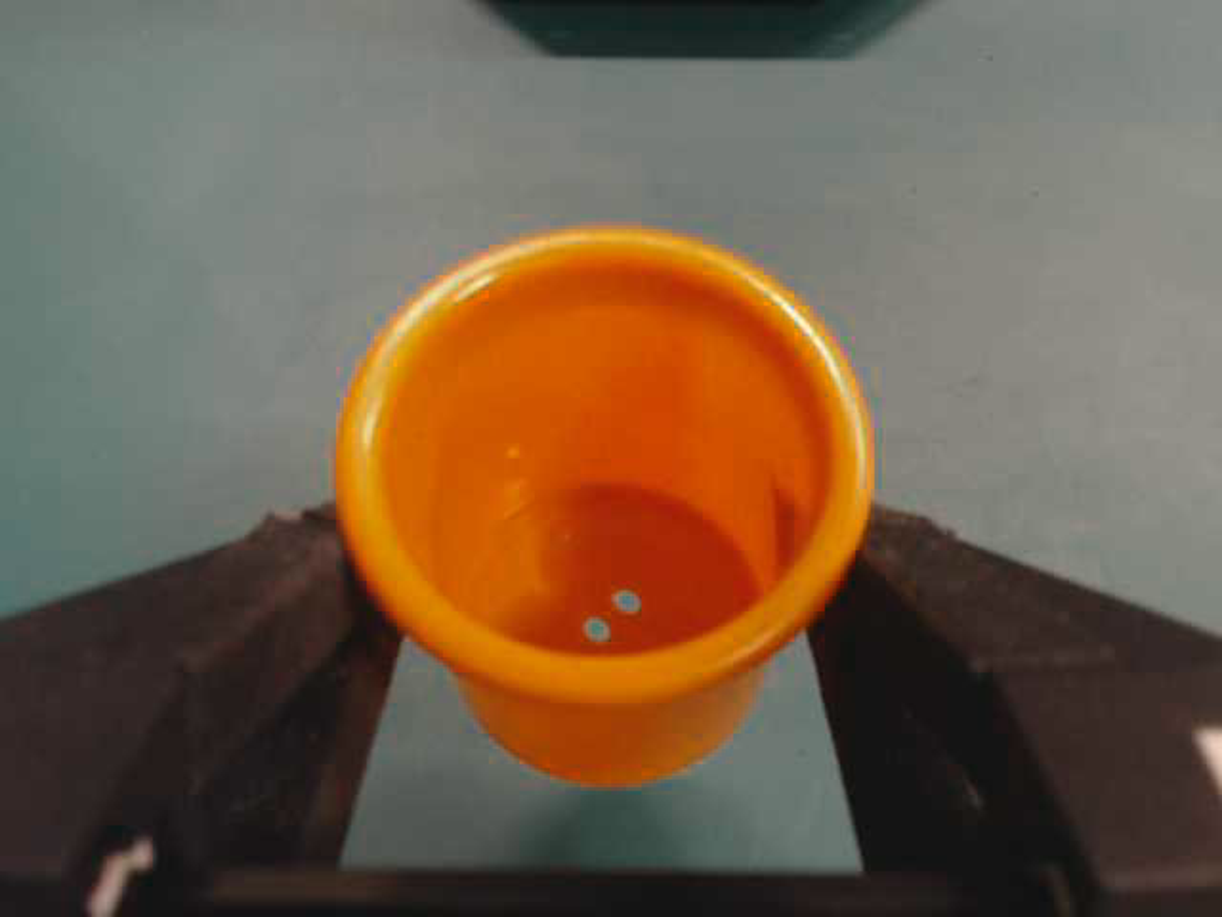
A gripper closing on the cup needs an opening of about 2 inches.
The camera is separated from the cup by 6 inches.
